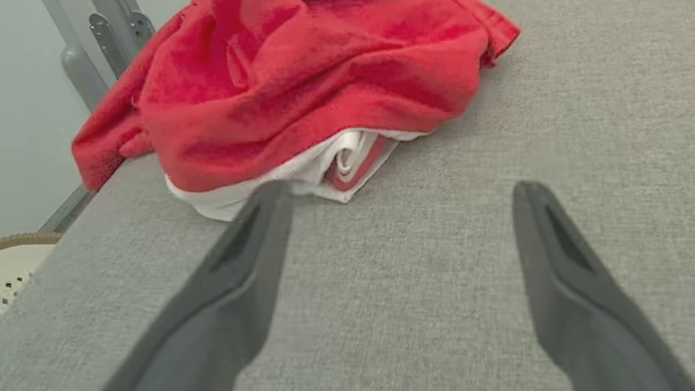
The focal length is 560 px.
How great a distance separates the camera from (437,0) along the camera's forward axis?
0.265m

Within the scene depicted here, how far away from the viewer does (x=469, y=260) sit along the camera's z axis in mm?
212

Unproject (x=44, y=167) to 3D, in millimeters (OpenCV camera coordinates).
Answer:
(-421, -40, 790)

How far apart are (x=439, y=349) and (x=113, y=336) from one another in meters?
0.134

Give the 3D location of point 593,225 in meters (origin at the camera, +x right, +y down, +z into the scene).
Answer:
(0.096, 0.012, 0.208)

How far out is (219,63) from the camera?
269 millimetres

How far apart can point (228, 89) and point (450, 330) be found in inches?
5.99

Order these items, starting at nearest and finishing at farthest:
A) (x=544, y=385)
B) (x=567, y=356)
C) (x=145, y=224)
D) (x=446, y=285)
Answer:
(x=567, y=356) → (x=544, y=385) → (x=446, y=285) → (x=145, y=224)

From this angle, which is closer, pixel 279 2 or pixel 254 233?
pixel 254 233

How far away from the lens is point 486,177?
0.785 ft

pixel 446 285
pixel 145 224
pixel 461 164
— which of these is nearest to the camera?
pixel 446 285

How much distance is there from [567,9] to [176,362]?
1.109 ft

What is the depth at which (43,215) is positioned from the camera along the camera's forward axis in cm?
79.3

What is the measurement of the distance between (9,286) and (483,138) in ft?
2.160

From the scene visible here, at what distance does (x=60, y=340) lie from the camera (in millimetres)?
243

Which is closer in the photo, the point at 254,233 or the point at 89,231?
the point at 254,233

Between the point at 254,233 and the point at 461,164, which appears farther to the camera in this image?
the point at 461,164

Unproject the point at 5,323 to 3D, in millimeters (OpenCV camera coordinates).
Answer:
(-162, 61, 272)

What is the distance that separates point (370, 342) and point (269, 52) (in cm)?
11.6

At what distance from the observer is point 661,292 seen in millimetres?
183

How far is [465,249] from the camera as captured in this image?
216 mm

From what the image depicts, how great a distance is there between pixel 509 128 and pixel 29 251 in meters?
0.604

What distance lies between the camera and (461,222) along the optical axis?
226mm
